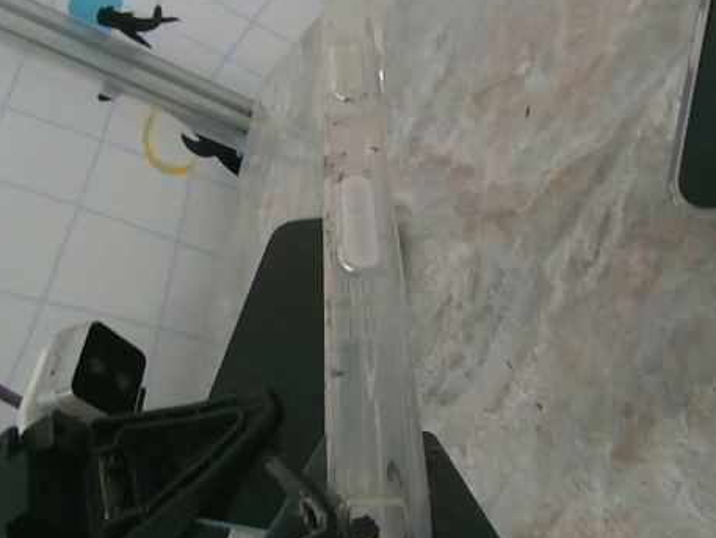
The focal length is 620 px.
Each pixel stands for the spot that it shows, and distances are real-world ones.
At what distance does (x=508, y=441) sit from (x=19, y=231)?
1.543 ft

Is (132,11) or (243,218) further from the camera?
(132,11)

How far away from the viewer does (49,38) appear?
55.4 cm

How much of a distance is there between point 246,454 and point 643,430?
144mm

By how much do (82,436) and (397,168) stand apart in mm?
191

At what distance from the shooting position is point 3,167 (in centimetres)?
52.6

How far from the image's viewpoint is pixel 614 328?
0.179 meters

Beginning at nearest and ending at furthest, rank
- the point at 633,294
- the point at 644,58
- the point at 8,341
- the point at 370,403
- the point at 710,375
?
the point at 370,403 < the point at 710,375 < the point at 633,294 < the point at 644,58 < the point at 8,341

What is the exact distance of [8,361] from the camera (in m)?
0.489

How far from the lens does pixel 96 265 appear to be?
0.547 metres

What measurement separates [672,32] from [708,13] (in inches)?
1.09

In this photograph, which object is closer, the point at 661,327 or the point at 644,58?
the point at 661,327

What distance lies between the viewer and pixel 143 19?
557mm

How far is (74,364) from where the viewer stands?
0.922ft

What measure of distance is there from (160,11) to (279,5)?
0.369ft

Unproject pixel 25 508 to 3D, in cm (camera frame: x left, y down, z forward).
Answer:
(11.5, 8.3, 21.5)

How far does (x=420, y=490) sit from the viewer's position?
0.069 meters

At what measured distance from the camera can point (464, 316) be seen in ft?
0.779

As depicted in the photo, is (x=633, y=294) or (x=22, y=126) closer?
(x=633, y=294)

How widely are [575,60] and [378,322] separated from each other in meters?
0.188

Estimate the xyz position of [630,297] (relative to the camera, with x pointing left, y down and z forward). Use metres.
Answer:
(-0.080, 0.008, 0.178)

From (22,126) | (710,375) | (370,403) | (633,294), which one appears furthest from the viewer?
(22,126)

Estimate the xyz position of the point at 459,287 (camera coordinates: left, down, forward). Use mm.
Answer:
(-41, 7, 245)
